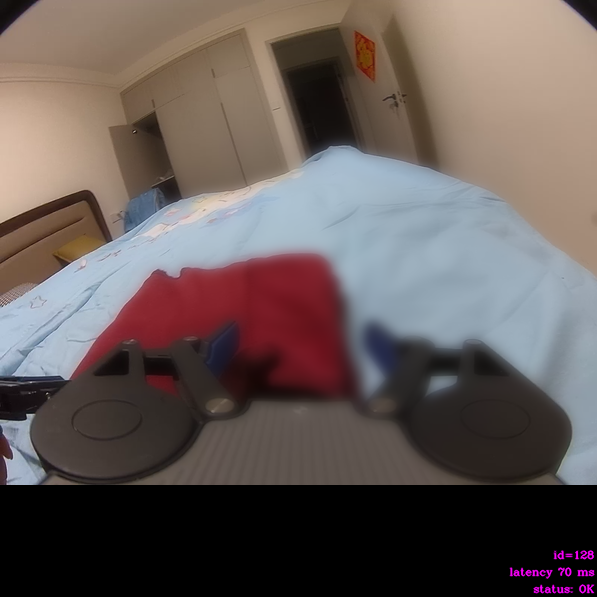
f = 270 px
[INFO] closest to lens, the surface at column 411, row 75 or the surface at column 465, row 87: The surface at column 465, row 87
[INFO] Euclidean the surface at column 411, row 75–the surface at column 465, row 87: 0.92 metres
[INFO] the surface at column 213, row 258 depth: 0.50 metres
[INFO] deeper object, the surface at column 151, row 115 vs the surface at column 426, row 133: The surface at column 151, row 115
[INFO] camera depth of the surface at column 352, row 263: 0.31 metres
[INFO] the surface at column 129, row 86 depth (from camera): 2.74 metres
